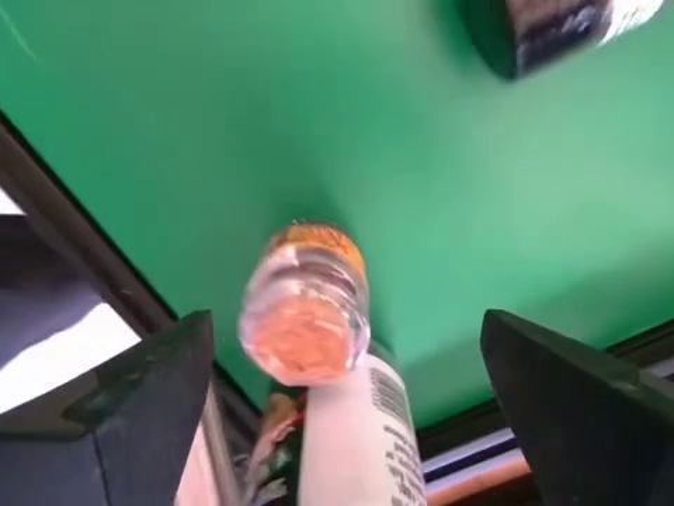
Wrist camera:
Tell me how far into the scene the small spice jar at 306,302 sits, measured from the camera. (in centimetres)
13.4 cm

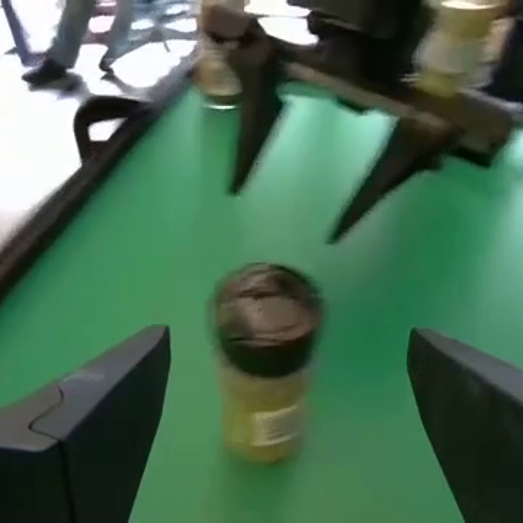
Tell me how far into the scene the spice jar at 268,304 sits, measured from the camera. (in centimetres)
17.7 cm

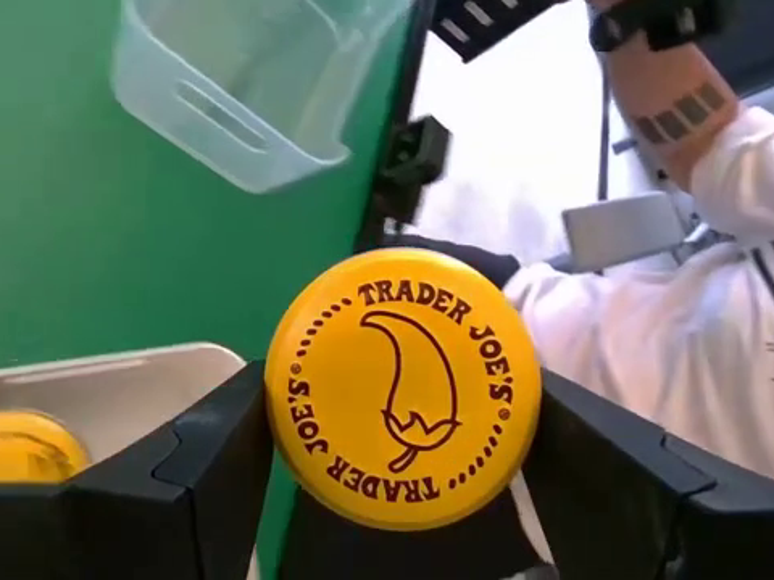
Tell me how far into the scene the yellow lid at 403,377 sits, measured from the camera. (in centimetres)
8.6 cm

